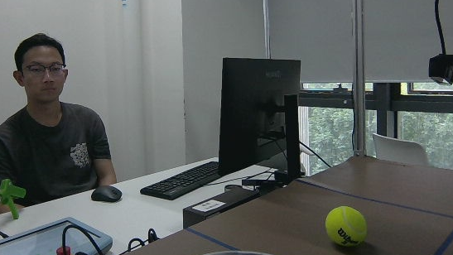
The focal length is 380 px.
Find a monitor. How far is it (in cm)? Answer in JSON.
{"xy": [255, 121], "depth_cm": 114.5}
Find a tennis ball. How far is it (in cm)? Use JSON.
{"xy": [345, 224], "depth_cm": 65.2}
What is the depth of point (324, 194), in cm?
94.6
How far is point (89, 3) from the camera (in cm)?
271.7
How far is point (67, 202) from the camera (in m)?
1.248
